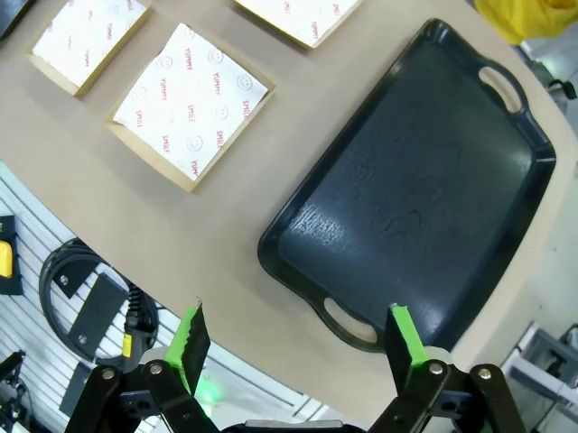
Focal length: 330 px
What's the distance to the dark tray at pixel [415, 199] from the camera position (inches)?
14.6 in
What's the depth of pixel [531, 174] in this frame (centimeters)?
39.5 cm
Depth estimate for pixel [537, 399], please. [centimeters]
153.5 cm
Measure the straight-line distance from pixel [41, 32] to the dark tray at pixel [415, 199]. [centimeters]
55.5 cm
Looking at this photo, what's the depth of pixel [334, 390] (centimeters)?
38.9 cm
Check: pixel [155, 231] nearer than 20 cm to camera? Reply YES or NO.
NO
